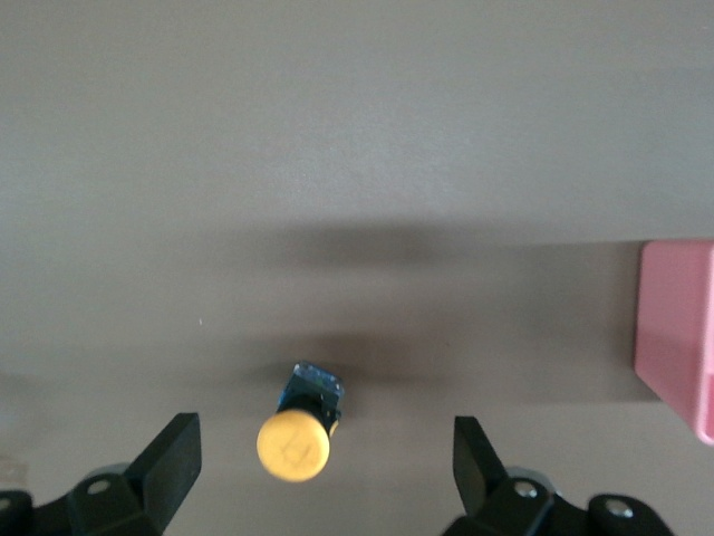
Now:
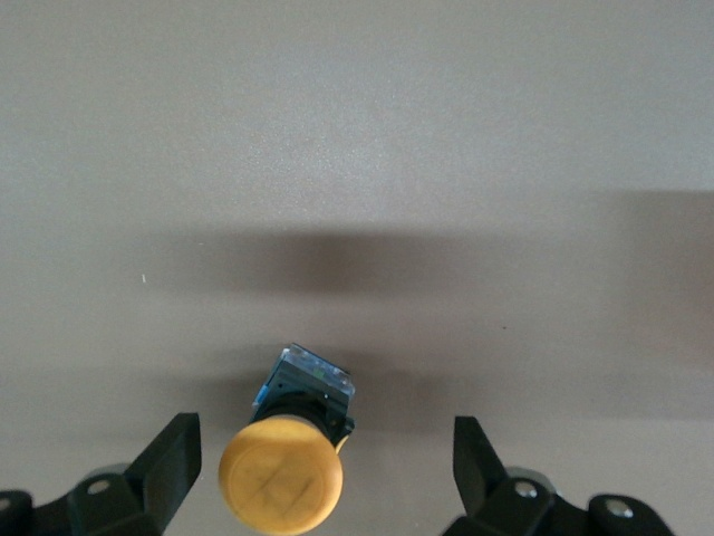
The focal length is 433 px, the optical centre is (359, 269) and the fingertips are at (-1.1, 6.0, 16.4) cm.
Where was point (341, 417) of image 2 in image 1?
[333, 409]
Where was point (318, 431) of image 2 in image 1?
[315, 419]
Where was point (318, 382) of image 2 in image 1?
[318, 388]
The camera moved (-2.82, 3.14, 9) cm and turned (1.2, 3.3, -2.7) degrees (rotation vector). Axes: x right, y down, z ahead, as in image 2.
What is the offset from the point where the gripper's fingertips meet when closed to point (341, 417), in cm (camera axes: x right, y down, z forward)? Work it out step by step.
Match in image 1: (333, 409)
Lens distortion: small
Corrected for the turn = (333, 409) rotated by (-1.2, -3.3, 2.7) degrees = (301, 418)
Disparity in x = 301 − 341 = -40 px
Pixels from centre = 301 − 359 = -58 px
Depth = (focal length × move right − pixels from centre × move ahead) ÷ disparity = (433 × (-2.82) − (-58) × 9) ÷ (-40) = (-1221.06 − (-522)) ÷ (-40) = -699.06 ÷ (-40) = 17.5 cm
Right of the camera = (x − centre x) × depth ÷ focal length = (341 − 359) × 17.5 ÷ 433 = -0.7 cm
Down from the camera = (y − centre y) × depth ÷ focal length = (417 − 269) × 17.5 ÷ 433 = 6.0 cm
From the fingertips = (right, down, depth) − fingertips = (-0.7, 6.0, 17.5) − (-1.1, 6.0, 16.4) = (0.4, 0.0, 1.1) cm
Between the fingers? maybe
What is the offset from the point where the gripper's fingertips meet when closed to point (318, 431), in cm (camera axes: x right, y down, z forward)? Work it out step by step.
Match in image 1: (315, 419)
Lens distortion: small
Corrected for the turn = (315, 419) rotated by (-1.2, -3.3, 2.7) degrees = (282, 428)
Disparity in x = 282 − 318 = -36 px
Pixels from centre = 282 − 359 = -77 px
Depth = (focal length × move right − pixels from centre × move ahead) ÷ disparity = (433 × (-2.82) − (-77) × 9) ÷ (-36) = (-1221.06 − (-693)) ÷ (-36) = -528.06 ÷ (-36) = 14.7 cm
Right of the camera = (x − centre x) × depth ÷ focal length = (318 − 359) × 14.7 ÷ 433 = -1.4 cm
Down from the camera = (y − centre y) × depth ÷ focal length = (431 − 269) × 14.7 ÷ 433 = 5.5 cm
From the fingertips = (right, down, depth) − fingertips = (-1.4, 5.5, 14.7) − (-1.1, 6.0, 16.4) = (-0.3, -0.5, -1.7) cm
Between the fingers? yes
